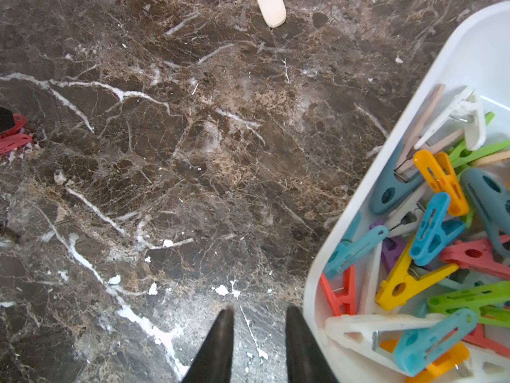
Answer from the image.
Please report the distance between the fingertips and the storage box at (506,51).
9.1 inches.
